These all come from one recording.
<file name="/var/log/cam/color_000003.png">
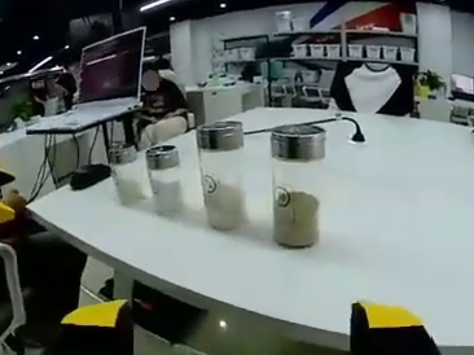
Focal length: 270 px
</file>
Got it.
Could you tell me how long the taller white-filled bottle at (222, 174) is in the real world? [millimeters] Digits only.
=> 126
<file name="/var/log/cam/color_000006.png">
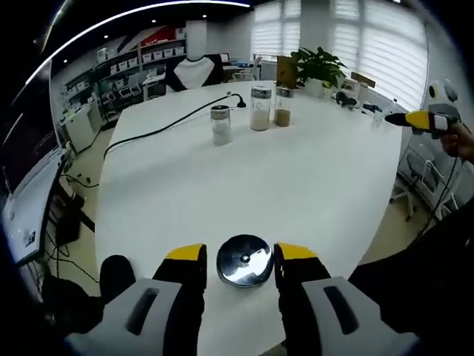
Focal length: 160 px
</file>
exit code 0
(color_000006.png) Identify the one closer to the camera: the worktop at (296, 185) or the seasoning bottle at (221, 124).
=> worktop
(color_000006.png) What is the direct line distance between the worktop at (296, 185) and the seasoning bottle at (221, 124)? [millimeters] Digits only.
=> 213
